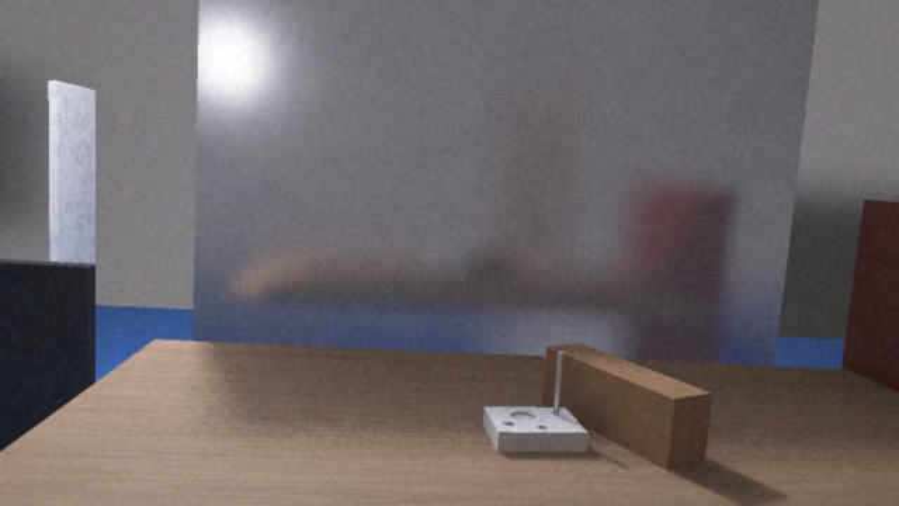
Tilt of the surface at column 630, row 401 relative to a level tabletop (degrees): 90
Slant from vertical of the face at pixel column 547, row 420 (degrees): 87
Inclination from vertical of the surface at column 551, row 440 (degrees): 1
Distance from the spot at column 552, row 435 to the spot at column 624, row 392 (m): 0.080
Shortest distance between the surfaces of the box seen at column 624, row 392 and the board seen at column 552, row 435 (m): 0.016
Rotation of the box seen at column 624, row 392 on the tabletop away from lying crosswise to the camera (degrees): 61
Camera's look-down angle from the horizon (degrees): 7
